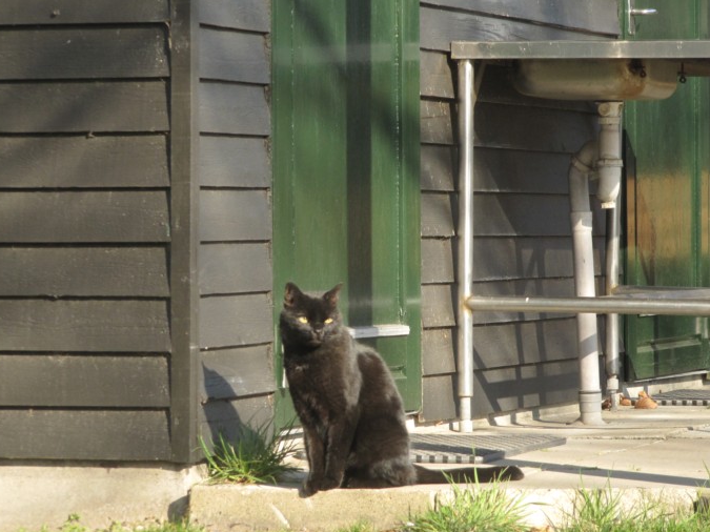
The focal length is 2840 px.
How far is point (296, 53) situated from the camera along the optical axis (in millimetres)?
12260

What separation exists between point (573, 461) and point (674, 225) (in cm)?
623

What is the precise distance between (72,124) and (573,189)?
13.7ft

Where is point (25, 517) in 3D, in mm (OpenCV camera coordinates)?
(-1286, 984, 11117)

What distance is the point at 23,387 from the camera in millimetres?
11200

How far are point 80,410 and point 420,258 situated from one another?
305cm

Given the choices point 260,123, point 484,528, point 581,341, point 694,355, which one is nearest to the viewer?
point 484,528

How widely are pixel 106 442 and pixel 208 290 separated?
2.33 ft

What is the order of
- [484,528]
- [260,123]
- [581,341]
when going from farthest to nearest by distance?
[581,341] → [260,123] → [484,528]

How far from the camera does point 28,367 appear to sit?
11.2 meters

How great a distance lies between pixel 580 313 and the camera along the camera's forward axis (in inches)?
553

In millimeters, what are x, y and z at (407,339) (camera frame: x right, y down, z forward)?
(251, 348, 13565)

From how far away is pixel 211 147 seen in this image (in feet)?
36.7

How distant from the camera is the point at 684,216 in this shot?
718 inches

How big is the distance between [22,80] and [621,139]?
5.96m

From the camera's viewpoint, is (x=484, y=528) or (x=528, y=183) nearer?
(x=484, y=528)

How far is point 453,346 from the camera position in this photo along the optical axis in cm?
1419

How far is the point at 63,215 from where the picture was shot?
1112cm

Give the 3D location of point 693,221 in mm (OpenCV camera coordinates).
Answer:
(2195, -290, 18435)

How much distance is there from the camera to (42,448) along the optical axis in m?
11.2

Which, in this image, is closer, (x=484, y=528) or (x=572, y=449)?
(x=484, y=528)

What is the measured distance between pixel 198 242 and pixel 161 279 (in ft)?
0.66
